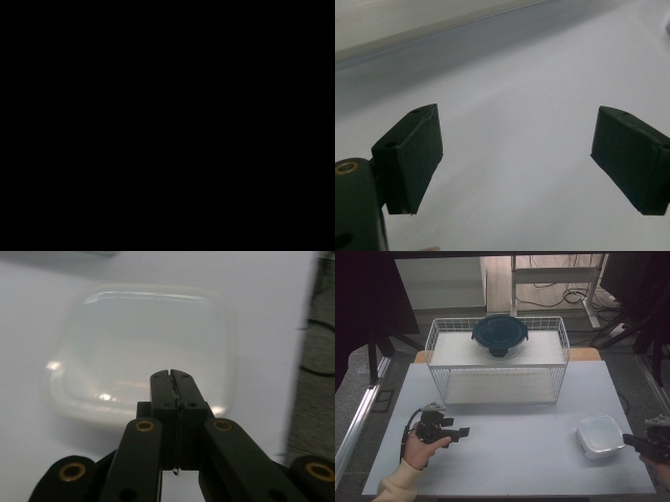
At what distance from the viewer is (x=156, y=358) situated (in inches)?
9.00

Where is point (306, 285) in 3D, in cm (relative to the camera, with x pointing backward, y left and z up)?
(-25.7, -15.0, 9.8)

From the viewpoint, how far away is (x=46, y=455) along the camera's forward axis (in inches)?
7.65

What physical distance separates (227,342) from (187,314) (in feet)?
0.173

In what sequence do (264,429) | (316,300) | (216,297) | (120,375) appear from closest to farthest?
(264,429) → (120,375) → (216,297) → (316,300)

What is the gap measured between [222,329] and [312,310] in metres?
1.065

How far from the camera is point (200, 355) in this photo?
0.228 m

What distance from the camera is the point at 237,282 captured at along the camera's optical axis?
262 millimetres

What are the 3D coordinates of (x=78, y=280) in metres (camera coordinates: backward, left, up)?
(-0.274, 0.111, 0.119)

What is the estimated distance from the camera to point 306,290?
255 millimetres

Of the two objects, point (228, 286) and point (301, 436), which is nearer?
point (228, 286)

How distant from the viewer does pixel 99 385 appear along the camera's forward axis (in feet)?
0.719

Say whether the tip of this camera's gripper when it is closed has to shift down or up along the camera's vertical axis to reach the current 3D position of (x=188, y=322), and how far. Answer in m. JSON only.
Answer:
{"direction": "up", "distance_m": 0.064}

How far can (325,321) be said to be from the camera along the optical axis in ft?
3.471

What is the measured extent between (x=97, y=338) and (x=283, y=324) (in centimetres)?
19.2

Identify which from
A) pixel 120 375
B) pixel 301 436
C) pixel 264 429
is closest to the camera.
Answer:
pixel 264 429

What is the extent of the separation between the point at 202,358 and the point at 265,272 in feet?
0.438

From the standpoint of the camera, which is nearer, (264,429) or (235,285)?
(264,429)

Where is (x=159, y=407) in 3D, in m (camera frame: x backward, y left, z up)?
(-0.080, 0.003, -0.011)

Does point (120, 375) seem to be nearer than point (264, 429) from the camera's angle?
No

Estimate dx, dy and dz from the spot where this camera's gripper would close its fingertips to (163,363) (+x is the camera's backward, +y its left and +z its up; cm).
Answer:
(-11.4, 0.4, 1.9)

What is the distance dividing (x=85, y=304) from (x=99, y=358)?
0.246ft

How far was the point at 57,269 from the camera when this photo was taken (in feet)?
0.929

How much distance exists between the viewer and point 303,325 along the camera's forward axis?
23.7cm

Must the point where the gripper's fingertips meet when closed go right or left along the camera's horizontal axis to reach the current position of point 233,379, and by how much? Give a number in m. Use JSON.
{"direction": "right", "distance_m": 0.061}

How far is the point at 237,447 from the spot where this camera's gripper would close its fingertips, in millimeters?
53

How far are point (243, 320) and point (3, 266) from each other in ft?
1.042
